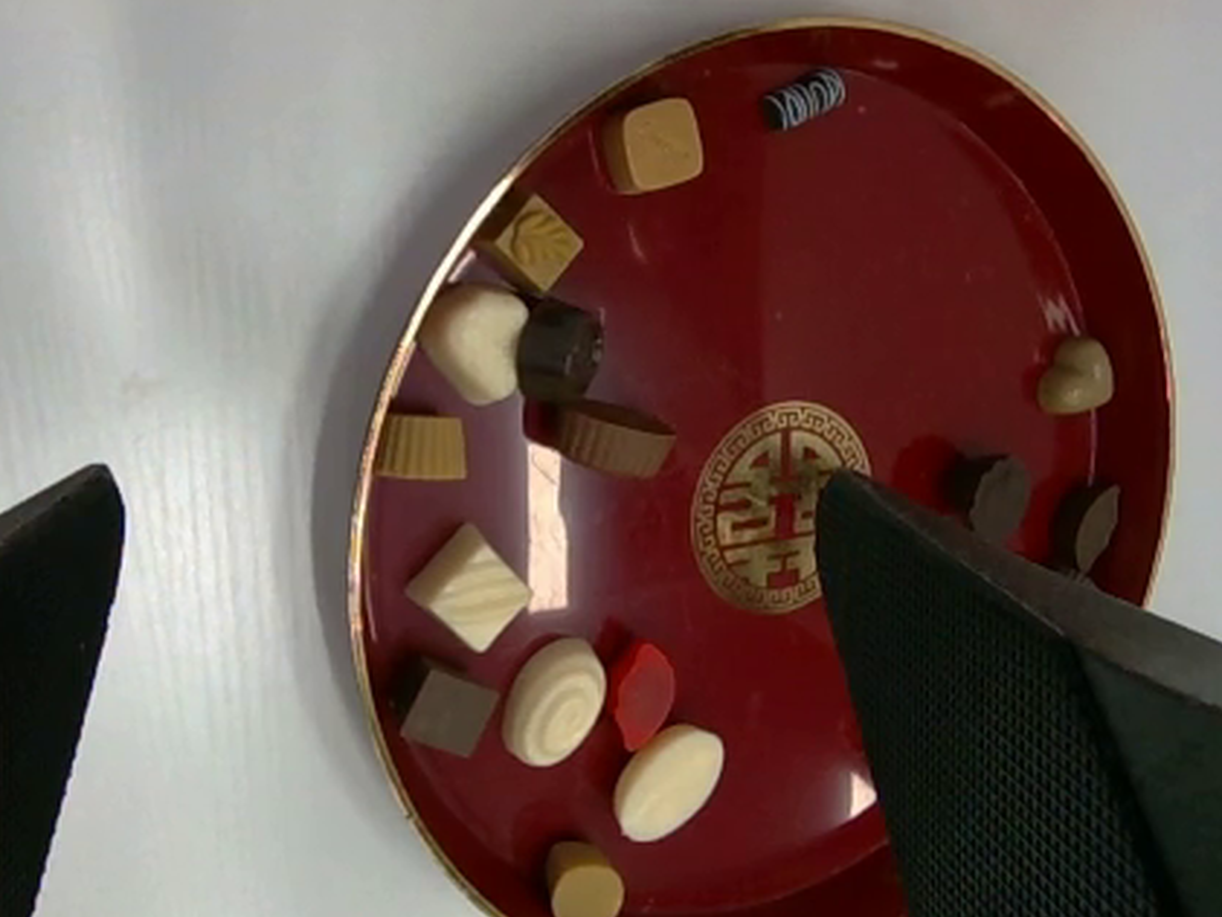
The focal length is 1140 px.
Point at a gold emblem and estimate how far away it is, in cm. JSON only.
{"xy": [773, 506], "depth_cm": 36.6}
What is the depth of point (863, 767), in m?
0.40
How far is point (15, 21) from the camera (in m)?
0.27
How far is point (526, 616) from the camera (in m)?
0.34
